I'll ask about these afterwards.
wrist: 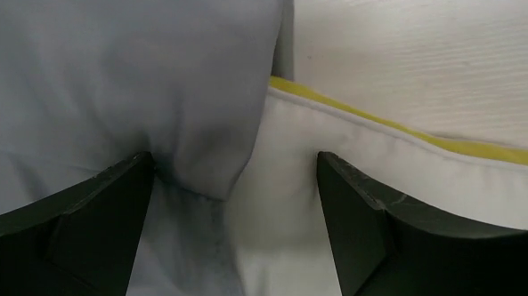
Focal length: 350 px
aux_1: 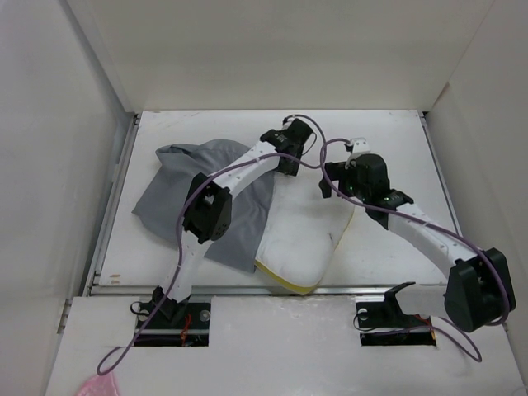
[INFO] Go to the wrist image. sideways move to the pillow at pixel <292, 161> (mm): 26 right
